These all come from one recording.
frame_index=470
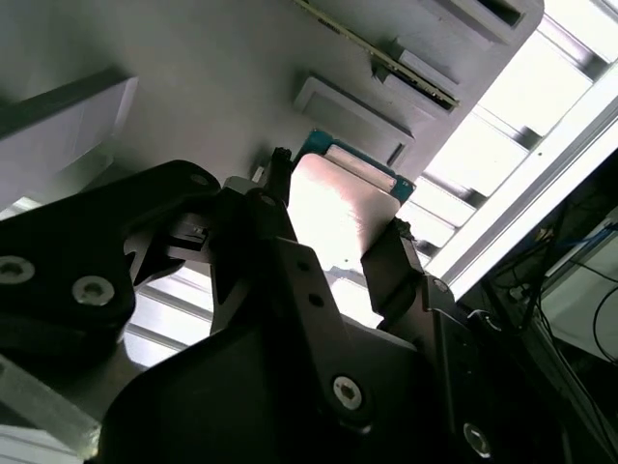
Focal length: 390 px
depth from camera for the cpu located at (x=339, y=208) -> 5.6 inches.
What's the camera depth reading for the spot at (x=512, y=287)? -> 47.6 inches.
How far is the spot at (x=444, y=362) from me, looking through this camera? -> 3.2 inches.
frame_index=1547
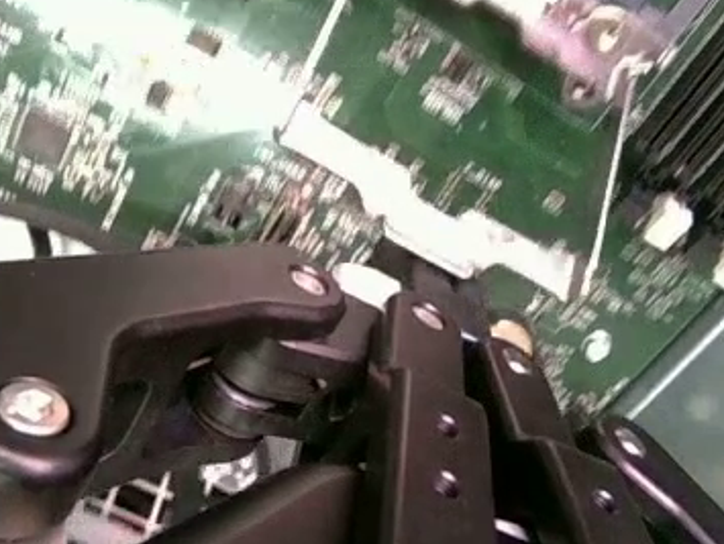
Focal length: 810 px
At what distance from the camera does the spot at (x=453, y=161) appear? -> 7.5 inches.
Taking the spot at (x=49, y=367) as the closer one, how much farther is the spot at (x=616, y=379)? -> 5.7 inches.
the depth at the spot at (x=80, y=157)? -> 7.6 inches.
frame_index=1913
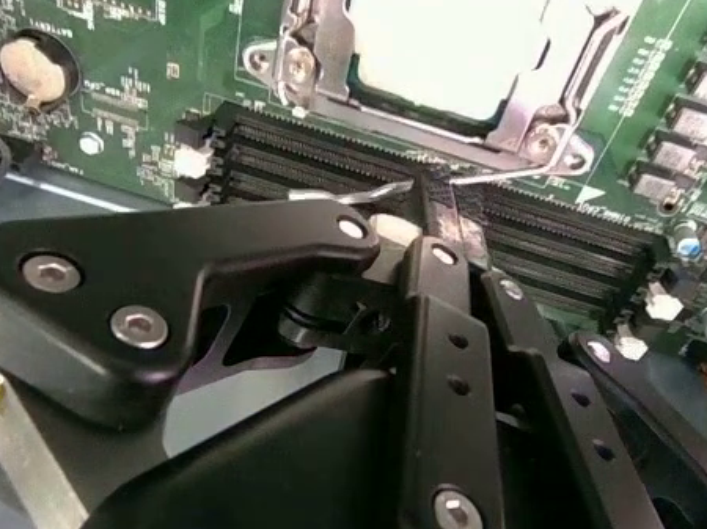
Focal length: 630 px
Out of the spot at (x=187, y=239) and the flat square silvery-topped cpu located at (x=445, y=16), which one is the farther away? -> The flat square silvery-topped cpu located at (x=445, y=16).
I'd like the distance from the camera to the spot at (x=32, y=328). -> 2.7 inches.
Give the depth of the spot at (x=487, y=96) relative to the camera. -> 6.3 inches.
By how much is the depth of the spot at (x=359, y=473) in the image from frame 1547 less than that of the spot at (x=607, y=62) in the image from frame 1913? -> 2.5 inches.
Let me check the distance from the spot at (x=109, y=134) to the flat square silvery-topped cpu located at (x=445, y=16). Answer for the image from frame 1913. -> 4.6 inches.
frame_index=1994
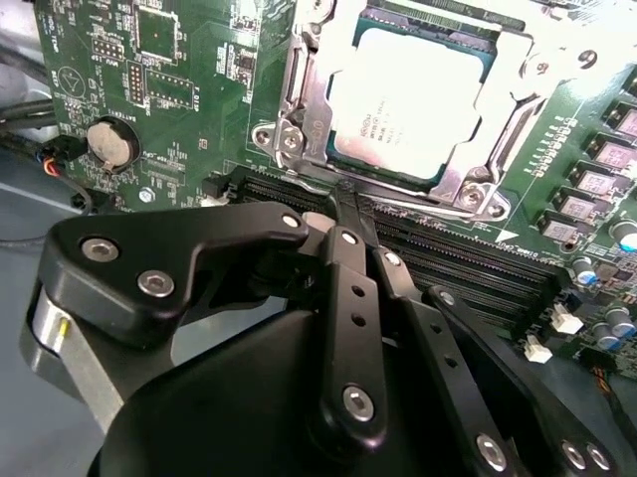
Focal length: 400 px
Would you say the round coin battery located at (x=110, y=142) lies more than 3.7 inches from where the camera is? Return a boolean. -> True
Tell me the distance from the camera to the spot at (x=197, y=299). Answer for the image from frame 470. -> 10.1 inches.
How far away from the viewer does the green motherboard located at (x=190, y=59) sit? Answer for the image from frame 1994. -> 5.7 inches.
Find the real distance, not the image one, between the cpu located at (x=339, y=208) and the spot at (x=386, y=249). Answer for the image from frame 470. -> 0.9 inches.
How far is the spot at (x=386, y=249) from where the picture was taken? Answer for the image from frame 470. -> 5.6 inches.
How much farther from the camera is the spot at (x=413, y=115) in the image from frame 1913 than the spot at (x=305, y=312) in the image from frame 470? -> 3.8 inches.
